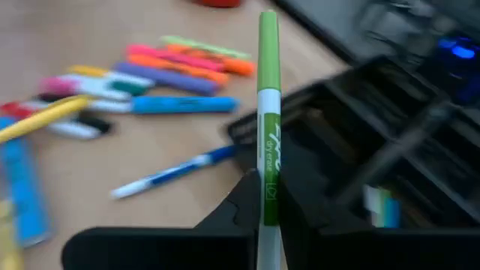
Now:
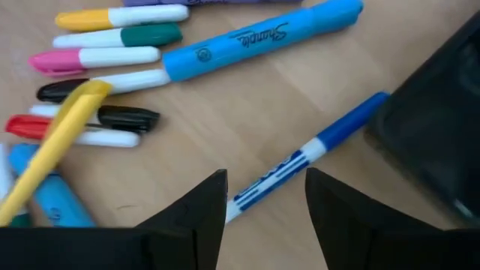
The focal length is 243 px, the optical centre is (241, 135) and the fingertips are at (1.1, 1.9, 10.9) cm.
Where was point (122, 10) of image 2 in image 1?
[116, 73]
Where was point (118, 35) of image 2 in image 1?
[109, 82]
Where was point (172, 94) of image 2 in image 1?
[128, 119]
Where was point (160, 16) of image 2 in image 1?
[138, 81]
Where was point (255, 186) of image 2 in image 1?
[163, 171]
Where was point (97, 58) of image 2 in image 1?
[89, 90]
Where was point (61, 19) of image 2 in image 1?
[74, 67]
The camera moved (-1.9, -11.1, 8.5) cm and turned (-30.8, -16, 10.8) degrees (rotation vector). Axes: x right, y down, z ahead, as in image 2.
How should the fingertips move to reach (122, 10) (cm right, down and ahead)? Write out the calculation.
Same point in image 1: (116, 73)
Lens distortion: small
Without the rotation = (116, 73) rotated by (30.8, 16, -10.8) degrees = (146, -60)
Parallax in y = -60 − 10 = -70 px
Pixels from centre = -60 − 135 = -195 px
Depth = (focal length × move down − pixels from centre × move ahead) ÷ parallax = (243 × (-11.1) − (-195) × 8.5) ÷ (-70) = (-2697.3 − (-1657.5)) ÷ (-70) = -1039.8 ÷ (-70) = 14.9 cm
Right of the camera ≈ -7.4 cm
Down from the camera ≈ -7.8 cm
From the fingertips = (right, down, depth) − fingertips = (-7.4, -7.8, 14.9) − (1.1, 1.9, 10.9) = (-8.5, -9.7, 4.0) cm
Between the fingers? no
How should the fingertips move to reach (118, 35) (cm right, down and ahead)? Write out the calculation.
Same point in image 1: (109, 82)
Lens distortion: small
Without the rotation = (109, 82) rotated by (30.8, 16, -10.8) degrees = (144, -45)
Parallax in y = -45 − 35 = -80 px
Pixels from centre = -45 − 135 = -180 px
Depth = (focal length × move down − pixels from centre × move ahead) ÷ parallax = (243 × (-11.1) − (-180) × 8.5) ÷ (-80) = (-2697.3 − (-1530)) ÷ (-80) = -1167.3 ÷ (-80) = 14.6 cm
Right of the camera = (x − centre x) × depth ÷ focal length = (118 − 241) × 14.6 ÷ 243 = -7.4 cm
Down from the camera = (y − centre y) × depth ÷ focal length = (35 − 135) × 14.6 ÷ 243 = -6.0 cm
From the fingertips = (right, down, depth) − fingertips = (-7.4, -6.0, 14.6) − (1.1, 1.9, 10.9) = (-8.5, -7.9, 3.7) cm
Between the fingers? no
